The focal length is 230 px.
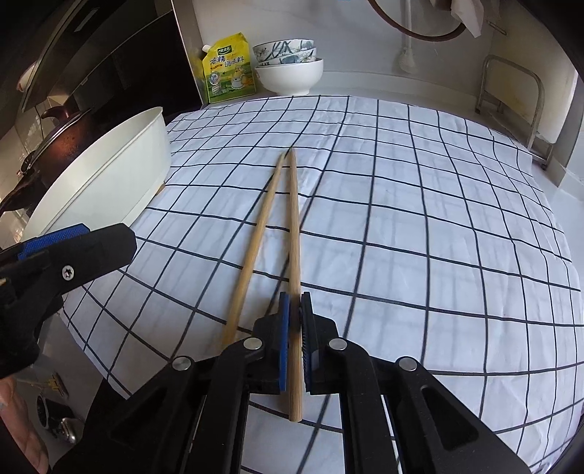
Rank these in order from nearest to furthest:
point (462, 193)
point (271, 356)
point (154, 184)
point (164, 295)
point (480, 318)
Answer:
1. point (271, 356)
2. point (480, 318)
3. point (164, 295)
4. point (462, 193)
5. point (154, 184)

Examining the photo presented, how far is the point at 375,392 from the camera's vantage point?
0.169 ft

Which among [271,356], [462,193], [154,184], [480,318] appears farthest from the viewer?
[154,184]

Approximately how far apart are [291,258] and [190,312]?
0.252 ft

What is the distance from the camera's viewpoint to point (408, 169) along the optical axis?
193 millimetres

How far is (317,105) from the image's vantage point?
297 millimetres

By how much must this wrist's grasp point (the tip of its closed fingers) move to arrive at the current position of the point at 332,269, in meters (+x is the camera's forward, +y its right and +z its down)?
(0.011, 0.024, -0.024)

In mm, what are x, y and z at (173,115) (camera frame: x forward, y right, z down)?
(452, -316, -351)

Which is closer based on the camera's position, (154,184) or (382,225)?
(382,225)

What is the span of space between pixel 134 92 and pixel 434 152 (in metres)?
0.709

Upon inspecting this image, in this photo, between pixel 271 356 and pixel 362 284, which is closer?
pixel 271 356

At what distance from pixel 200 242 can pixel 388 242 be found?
14.2 cm

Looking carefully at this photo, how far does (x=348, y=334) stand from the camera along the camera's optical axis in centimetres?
11.5

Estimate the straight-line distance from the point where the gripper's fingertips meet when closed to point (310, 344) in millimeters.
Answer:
53

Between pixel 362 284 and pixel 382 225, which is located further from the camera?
pixel 382 225

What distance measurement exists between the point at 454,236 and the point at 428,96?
435 mm

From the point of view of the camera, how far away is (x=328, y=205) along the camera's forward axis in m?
0.174

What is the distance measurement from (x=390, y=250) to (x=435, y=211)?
63mm

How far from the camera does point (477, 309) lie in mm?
106

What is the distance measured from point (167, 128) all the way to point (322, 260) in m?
0.442

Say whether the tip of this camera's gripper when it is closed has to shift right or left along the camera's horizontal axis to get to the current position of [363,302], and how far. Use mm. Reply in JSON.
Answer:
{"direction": "right", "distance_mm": 40}

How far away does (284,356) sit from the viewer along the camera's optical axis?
73 millimetres

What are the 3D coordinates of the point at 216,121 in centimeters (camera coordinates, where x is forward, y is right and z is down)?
(33.5, -13.7, -22.7)

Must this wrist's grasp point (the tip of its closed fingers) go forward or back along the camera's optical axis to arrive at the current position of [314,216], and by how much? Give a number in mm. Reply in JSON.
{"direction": "forward", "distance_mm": 40}

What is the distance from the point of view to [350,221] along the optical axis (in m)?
0.162

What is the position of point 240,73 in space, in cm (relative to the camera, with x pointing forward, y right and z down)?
(39.4, -12.3, -40.9)

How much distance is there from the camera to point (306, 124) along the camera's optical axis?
27.3 cm
